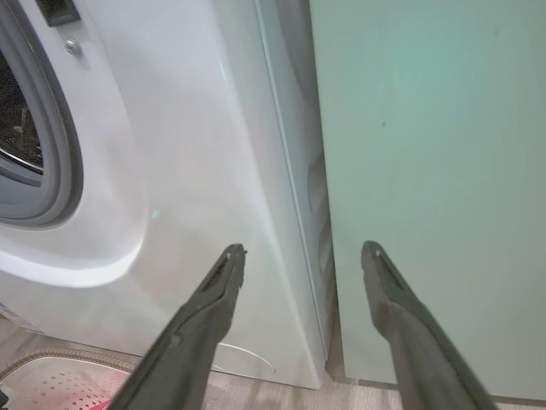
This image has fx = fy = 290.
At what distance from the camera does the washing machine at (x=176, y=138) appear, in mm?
About 172 millimetres.
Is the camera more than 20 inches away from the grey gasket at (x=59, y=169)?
No.
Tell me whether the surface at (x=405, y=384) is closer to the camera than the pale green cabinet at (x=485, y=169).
Yes.
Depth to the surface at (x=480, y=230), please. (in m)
About 0.162 metres.
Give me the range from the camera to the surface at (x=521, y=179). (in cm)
About 13.6 centimetres.
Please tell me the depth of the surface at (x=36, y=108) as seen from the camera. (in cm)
About 20.9 centimetres.
